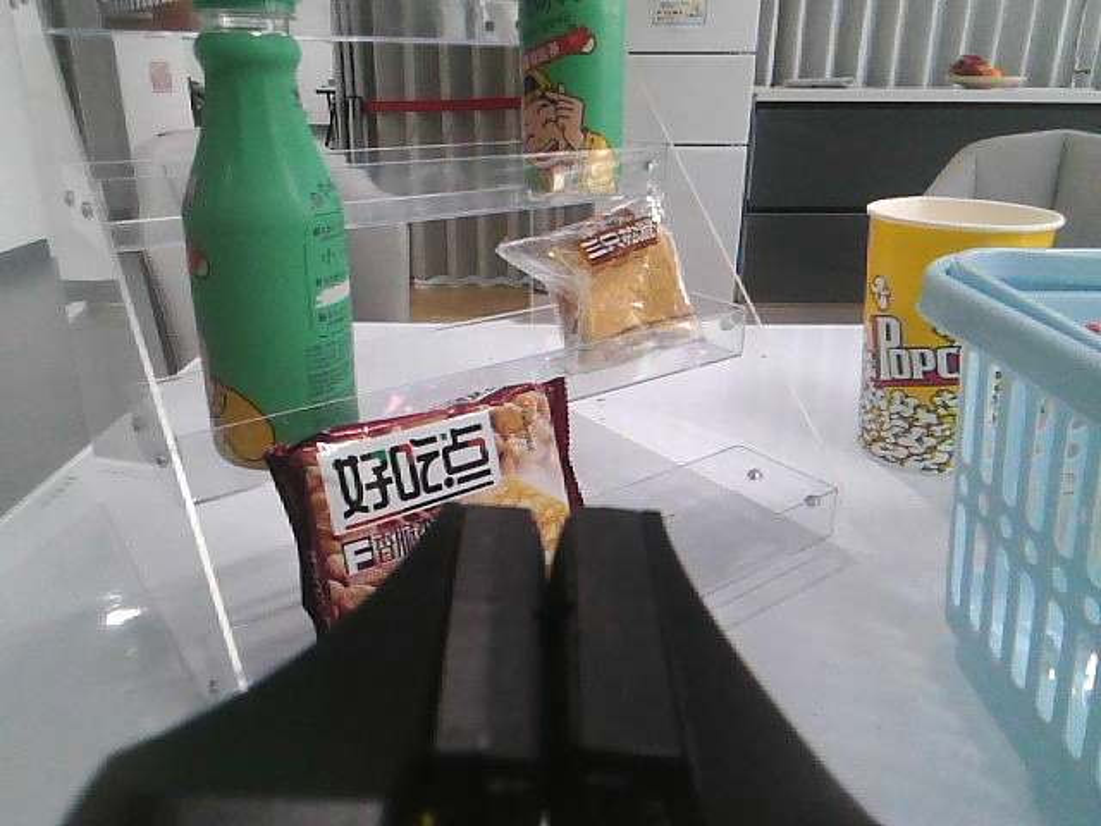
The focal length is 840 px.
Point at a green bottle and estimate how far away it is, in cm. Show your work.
Position in the image: (267, 258)
Endpoints: (187, 239), (344, 221)
Apparent span = √((344 − 187)² + (239 − 221)²) = 158 px
Physical span ≈ 6.3 cm
Depth = focal length × physical span ÷ apparent span = 840 × 6.3 ÷ 158 = 33.5 cm
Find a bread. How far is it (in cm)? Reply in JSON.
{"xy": [623, 284], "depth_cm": 48.7}
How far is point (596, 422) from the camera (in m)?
0.686
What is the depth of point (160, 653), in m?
0.411
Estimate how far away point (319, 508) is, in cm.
33.6
